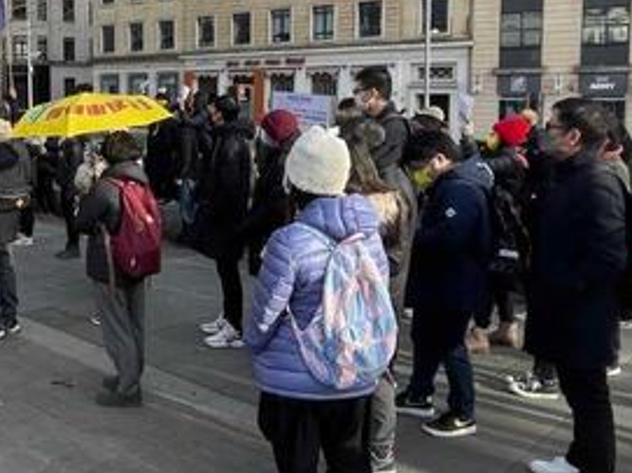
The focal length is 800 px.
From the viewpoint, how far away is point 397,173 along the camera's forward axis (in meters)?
5.21

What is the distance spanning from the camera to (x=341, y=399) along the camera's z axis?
3185 mm

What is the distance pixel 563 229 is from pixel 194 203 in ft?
20.2

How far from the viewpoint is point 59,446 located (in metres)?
4.32

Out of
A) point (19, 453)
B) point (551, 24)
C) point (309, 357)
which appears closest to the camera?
point (309, 357)

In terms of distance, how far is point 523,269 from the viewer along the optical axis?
6236mm

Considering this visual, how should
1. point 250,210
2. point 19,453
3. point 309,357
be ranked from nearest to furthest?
point 309,357
point 19,453
point 250,210

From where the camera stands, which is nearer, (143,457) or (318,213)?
(318,213)

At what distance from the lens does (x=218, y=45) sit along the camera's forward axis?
45.3 meters

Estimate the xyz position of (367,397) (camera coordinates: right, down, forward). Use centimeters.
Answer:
(15, 59, 322)

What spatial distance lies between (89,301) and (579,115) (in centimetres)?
469

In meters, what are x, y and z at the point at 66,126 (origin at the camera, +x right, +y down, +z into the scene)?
(-2.26, -0.99, 6.94)

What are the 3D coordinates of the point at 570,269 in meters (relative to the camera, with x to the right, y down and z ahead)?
(1.09, 0.13, 4.13)

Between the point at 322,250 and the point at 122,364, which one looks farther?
the point at 122,364

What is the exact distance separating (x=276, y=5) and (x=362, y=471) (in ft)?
137

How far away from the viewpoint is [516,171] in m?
6.94

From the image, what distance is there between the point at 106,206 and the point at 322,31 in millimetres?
38639

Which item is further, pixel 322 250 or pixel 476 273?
pixel 476 273

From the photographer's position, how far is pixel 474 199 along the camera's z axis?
477cm

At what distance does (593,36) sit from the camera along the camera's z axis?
3698 centimetres

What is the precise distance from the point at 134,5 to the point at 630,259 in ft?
158

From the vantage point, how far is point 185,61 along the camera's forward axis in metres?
46.6

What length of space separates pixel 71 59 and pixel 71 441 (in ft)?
202
